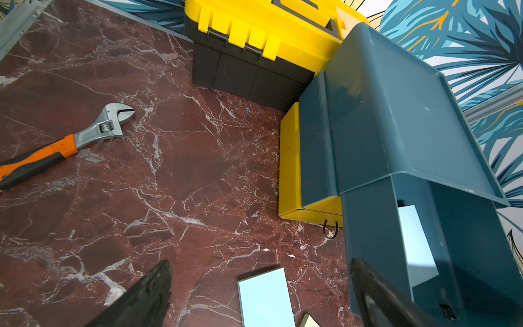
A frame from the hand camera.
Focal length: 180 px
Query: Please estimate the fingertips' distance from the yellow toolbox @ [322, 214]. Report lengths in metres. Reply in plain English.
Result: 0.222 metres.
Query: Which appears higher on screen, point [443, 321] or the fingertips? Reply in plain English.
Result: The fingertips are higher in the photo.
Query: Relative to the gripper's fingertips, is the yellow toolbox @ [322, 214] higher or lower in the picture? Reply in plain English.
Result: The yellow toolbox @ [322, 214] is higher in the picture.
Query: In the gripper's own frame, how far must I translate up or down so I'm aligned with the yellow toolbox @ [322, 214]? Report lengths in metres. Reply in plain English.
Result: You'd move 0.112 metres down.
